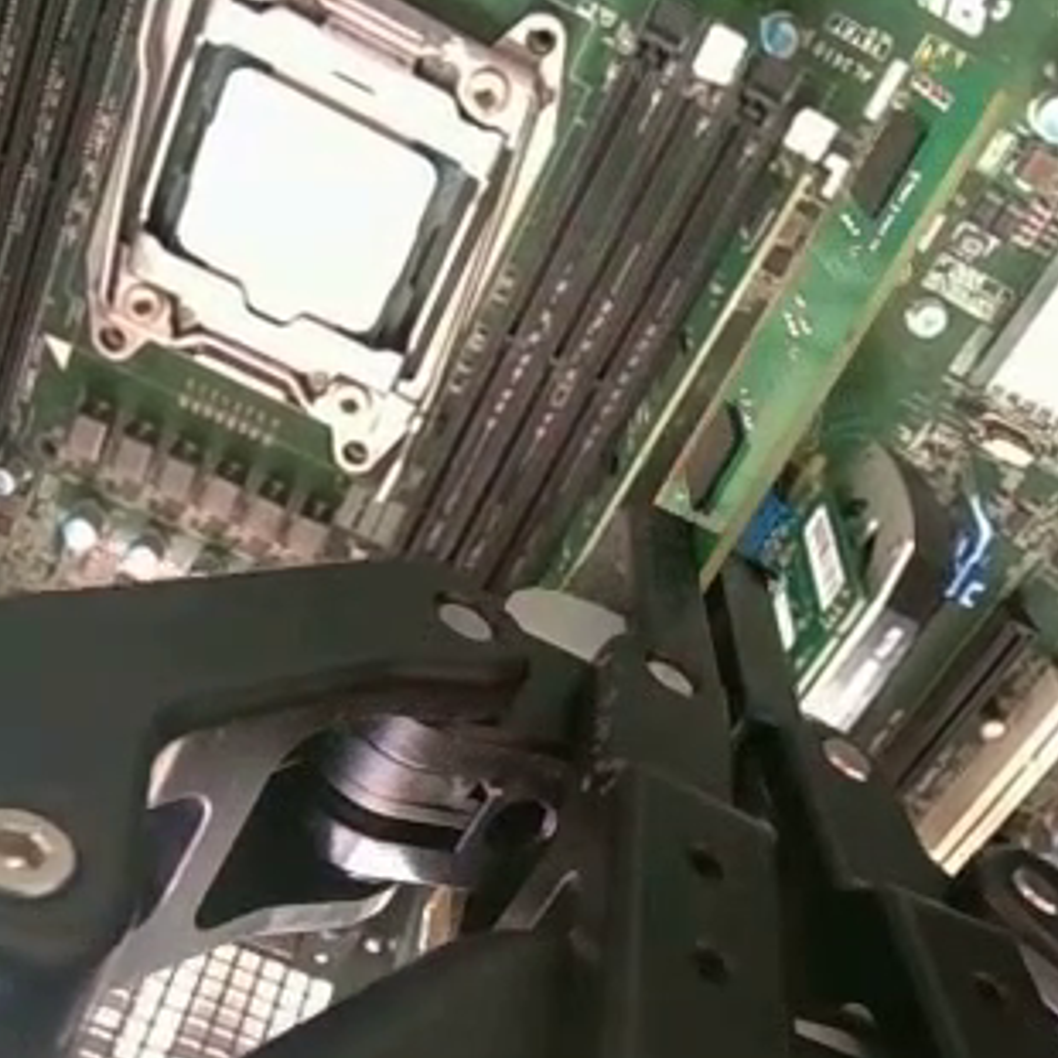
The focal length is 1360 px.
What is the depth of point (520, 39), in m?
0.251
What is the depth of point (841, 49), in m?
0.250
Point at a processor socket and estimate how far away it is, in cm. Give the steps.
Location: (332, 158)
Edge pixels: (138, 85), (499, 255)
Size in the image = √((499 - 138)² + (255 - 85)²) = 399 px
True size ≈ 7.6 cm
Distance from the camera = focal length · true size / size in the image = 1360 · 7.6 / 399 = 25.9 cm
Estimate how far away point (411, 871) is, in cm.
11.5
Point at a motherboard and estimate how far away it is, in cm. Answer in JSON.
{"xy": [1008, 237], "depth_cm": 26.6}
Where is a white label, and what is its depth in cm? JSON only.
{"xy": [827, 561], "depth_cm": 25.3}
